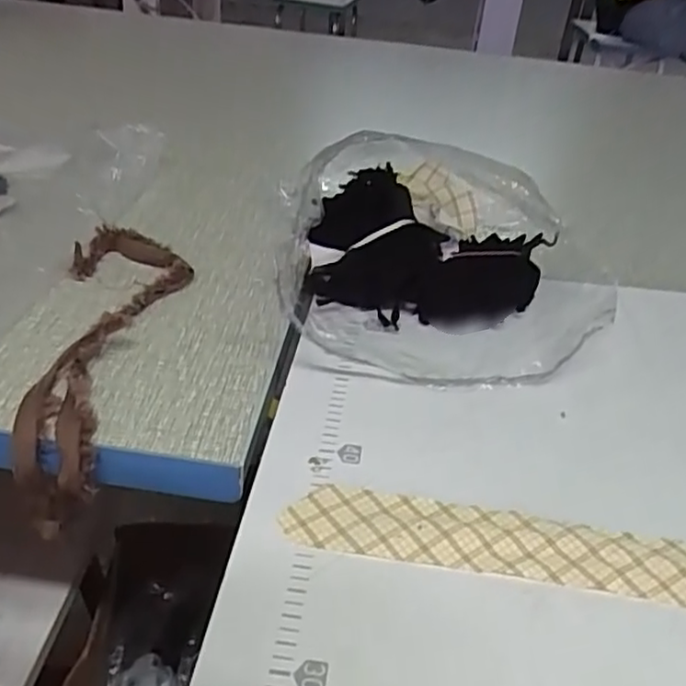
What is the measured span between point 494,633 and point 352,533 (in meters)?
0.061

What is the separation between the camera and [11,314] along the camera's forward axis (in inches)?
14.28

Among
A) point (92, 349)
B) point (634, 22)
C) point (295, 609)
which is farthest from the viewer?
point (634, 22)

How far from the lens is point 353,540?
256 mm

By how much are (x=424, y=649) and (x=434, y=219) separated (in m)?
0.235

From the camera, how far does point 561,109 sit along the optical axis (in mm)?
1112

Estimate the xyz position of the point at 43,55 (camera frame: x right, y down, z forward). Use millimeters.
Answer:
(-429, -411, 971)

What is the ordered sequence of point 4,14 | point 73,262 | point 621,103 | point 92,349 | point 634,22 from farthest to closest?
1. point 634,22
2. point 621,103
3. point 4,14
4. point 73,262
5. point 92,349

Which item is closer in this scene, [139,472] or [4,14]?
[139,472]

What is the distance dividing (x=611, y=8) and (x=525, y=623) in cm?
267.9

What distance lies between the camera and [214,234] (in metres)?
0.454

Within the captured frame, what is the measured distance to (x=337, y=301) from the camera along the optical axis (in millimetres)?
385

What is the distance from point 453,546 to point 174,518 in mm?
521

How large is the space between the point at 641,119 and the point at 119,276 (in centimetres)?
112.9

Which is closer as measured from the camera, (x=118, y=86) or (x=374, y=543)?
(x=374, y=543)

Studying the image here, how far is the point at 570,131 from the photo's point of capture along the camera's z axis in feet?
3.837

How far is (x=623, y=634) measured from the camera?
22.9cm

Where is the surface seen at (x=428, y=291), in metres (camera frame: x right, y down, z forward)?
(0.048, -0.029, 0.382)

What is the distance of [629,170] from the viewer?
1.327 metres

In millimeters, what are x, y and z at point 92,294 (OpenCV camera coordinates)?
(-144, -28, 389)

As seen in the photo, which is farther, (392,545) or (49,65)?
(49,65)

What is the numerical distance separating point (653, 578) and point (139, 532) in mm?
573

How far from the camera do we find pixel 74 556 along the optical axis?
26.90 inches
